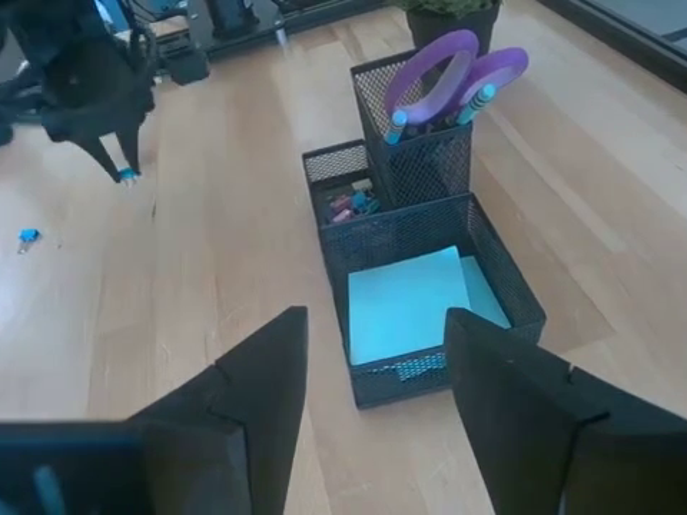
Query: how much the gripper must go left-right, up-down and front-back for touching the blue pen @ (484, 95) (cm)?
Result: Right by 5.6 centimetres, up by 5.1 centimetres, forward by 13.0 centimetres.
Query: how much further forward from the jaw tips to the organizer @ (391, 236)
Use cm.
Result: 19.8 centimetres.
Query: how far sideways is the organizer @ (391, 236) from the tool tip
Use cm.
Result: Right by 2.4 centimetres.
